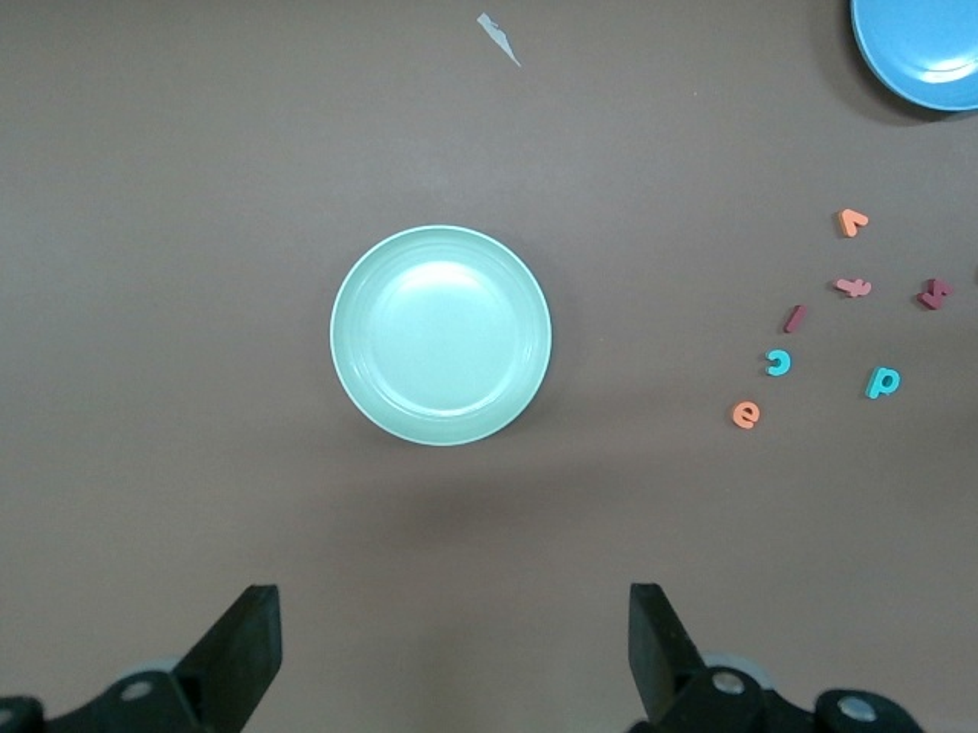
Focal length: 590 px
The lateral move that lines the hand up with the green plate near (x=439, y=329) is 4.1 centimeters to the left.
In the pointing direction, the distance still to close between the jaws and the green plate near (x=439, y=329) is 39.1 centimeters.
Relative to where the jaws point in the wrist view, the green plate near (x=439, y=329) is 6.9 centimeters up.
